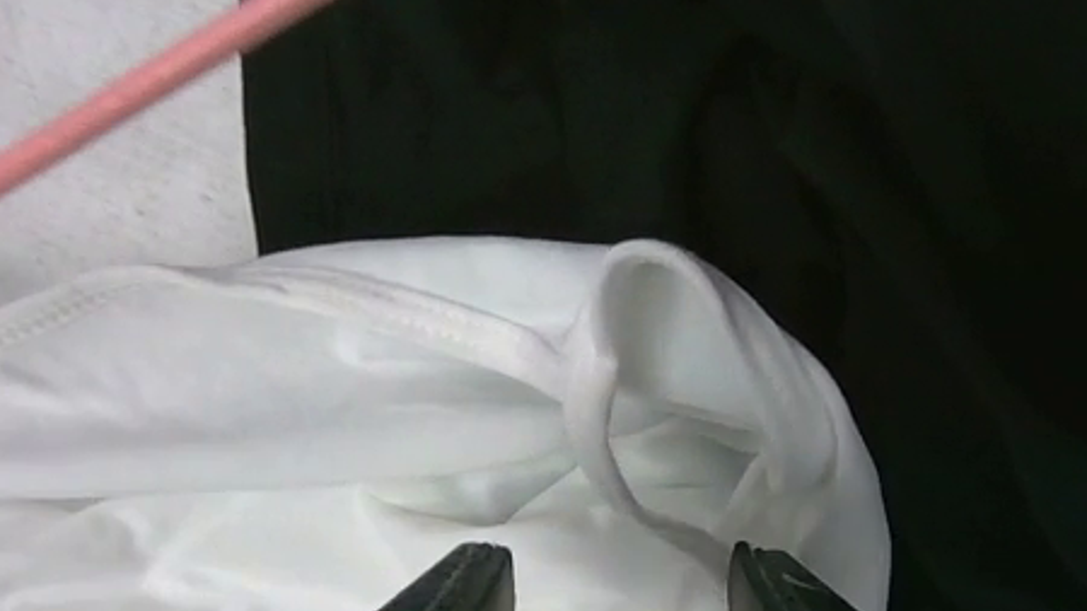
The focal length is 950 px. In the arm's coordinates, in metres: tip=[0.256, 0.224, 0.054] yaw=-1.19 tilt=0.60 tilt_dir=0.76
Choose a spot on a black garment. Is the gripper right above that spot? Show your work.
Black garment: pixel (1032, 131)
Spot straight below the gripper: (630, 509)
Error right in the image ≈ 0.052 m
Error up in the image ≈ 0.063 m
Image right, in the arm's axes = (cos(yaw), sin(yaw)) = (cos(-1.19), sin(-1.19)) = (0.372, -0.928)
Image up, in the arm's axes = (-sin(yaw), cos(yaw)) = (0.928, 0.372)
Move = error right × image right + error up × image up = 0.052 × (0.372, -0.928) + 0.063 × (0.928, 0.372) = (0.078, -0.025) m
New position = tip + move = (0.256, 0.224) + (0.078, -0.025) = (0.334, 0.199) m
Length of the move = √(0.078² + (-0.025)²) = 0.082 m
Lined up (within 0.02 m)? 0.082 ≥ 0.02, so no
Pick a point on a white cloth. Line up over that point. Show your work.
White cloth: pixel (148, 481)
Spot straight below the gripper: (630, 509)
Error right in the image ≈ -0.103 m
Error up in the image ≈ -0.006 m (measured parallel to the ground, though from here the point appears above the landing spot)
Image right, in the arm's axes = (cos(yaw), sin(yaw)) = (cos(-1.19), sin(-1.19)) = (0.372, -0.928)
Image up, in the arm's axes = (-sin(yaw), cos(yaw)) = (0.928, 0.372)
Move = error right × image right + error up × image up = -0.103 × (0.372, -0.928) + (-0.006) × (0.928, 0.372) = (-0.044, 0.093) m
New position = tip + move = (0.256, 0.224) + (-0.044, 0.093) = (0.212, 0.317) m
Length of the move = √((-0.044)² + 0.093²) = 0.103 m
Lined up before the move (within 0.02 m)? 0.103 ≥ 0.02, so no
